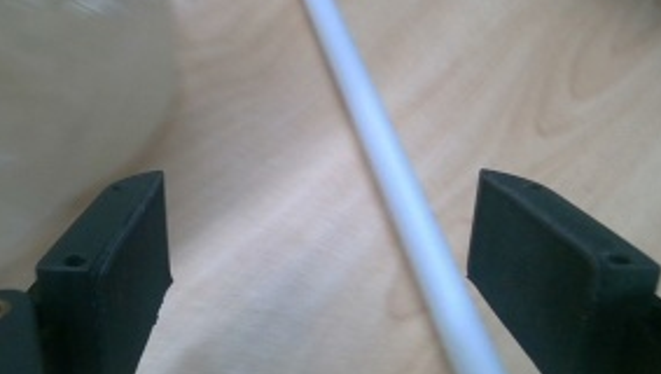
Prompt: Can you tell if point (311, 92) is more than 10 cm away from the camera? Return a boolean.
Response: true

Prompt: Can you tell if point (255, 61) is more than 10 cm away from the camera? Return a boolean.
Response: true

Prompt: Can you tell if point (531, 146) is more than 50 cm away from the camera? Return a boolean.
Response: false

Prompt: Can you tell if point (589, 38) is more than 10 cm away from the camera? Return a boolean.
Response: true

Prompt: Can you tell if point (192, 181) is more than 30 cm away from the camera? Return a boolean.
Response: false

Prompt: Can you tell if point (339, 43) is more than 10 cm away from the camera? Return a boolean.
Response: true

